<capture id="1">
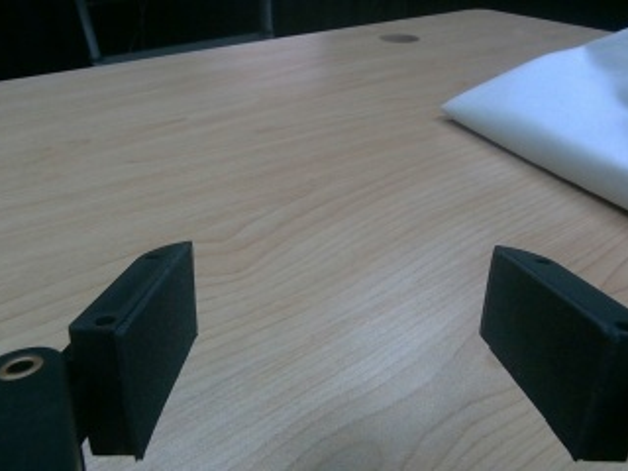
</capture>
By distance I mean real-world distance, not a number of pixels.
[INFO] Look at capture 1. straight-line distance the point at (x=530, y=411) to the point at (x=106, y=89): 409 mm
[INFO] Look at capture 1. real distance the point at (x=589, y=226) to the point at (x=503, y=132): 89 mm
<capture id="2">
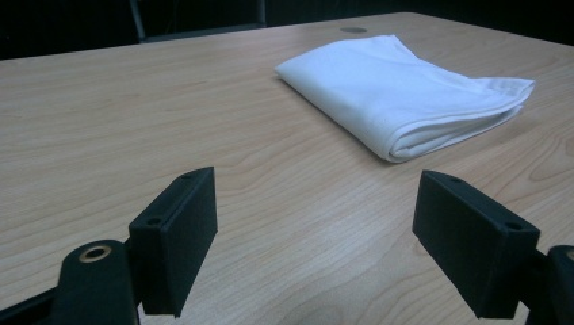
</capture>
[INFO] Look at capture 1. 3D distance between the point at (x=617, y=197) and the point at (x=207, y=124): 265 mm
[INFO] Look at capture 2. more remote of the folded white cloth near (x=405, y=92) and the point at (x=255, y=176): the folded white cloth near (x=405, y=92)
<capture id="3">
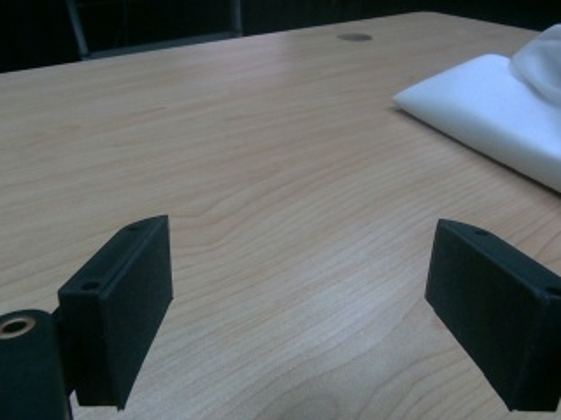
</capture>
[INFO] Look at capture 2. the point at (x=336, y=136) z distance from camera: 242 mm
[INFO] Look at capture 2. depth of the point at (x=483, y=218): 69 mm
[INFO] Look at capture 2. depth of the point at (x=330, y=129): 251 mm
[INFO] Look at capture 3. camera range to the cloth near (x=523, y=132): 242 mm
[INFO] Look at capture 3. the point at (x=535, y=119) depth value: 253 mm
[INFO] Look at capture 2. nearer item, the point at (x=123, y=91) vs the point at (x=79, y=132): the point at (x=79, y=132)
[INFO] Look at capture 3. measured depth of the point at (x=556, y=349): 68 mm
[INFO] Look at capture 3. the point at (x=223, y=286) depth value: 169 mm
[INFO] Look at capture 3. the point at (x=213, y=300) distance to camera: 162 mm
